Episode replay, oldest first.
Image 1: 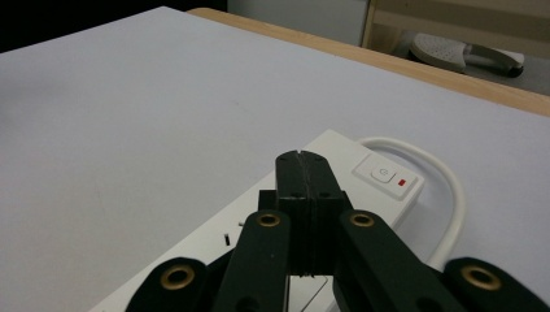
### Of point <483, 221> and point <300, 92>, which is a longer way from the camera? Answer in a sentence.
Point <300, 92> is further.

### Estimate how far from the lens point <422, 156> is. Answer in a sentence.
Its depth is about 23.1cm.

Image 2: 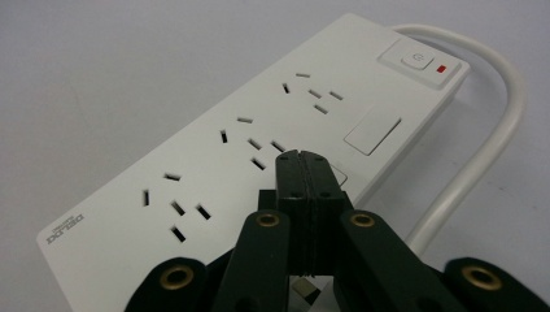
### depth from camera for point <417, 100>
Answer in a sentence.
I'd say 14.1cm.

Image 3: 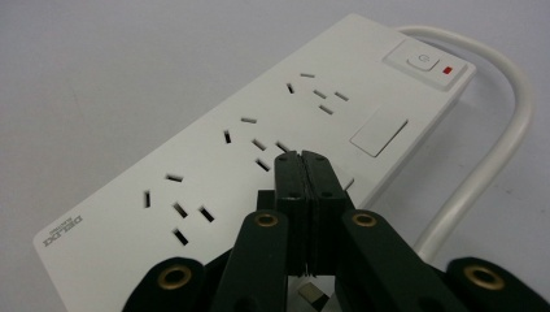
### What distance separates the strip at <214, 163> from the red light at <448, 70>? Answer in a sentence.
That's roughly 13.0cm.

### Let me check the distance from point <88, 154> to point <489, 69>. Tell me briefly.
About 25.7cm.

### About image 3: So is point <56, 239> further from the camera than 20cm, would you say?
No

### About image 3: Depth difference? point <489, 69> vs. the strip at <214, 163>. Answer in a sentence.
Point <489, 69> sits 6.5cm further back.

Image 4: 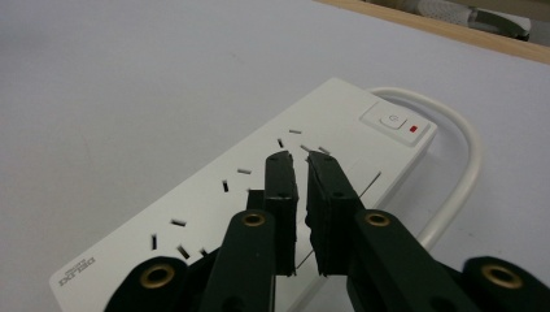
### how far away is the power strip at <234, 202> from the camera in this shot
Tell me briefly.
14.4cm, roughly.

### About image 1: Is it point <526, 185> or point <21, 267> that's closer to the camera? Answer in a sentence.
Point <21, 267> is closer to the camera.

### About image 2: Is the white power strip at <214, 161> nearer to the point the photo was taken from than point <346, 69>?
Yes

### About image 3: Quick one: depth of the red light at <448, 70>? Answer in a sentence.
It's 14.9cm away.

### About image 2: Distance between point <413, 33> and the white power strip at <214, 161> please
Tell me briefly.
Roughly 17.3cm.

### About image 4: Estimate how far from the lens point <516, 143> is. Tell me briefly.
Roughly 20.5cm from the viewpoint.

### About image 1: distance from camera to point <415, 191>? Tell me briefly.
18.8cm.

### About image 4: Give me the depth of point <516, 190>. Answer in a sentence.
The camera is 17.8cm from point <516, 190>.

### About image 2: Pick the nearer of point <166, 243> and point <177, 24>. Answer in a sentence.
The nearer one is point <166, 243>.

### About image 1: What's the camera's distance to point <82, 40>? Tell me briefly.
Somewhere near 45.2cm.

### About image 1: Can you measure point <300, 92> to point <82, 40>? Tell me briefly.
About 38.0cm apart.

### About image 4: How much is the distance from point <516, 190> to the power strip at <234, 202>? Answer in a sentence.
It's about 17.8cm.

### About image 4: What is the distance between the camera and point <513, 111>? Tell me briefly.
Roughly 22.9cm.

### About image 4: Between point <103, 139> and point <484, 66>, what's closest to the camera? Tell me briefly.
Point <103, 139>, it seems.

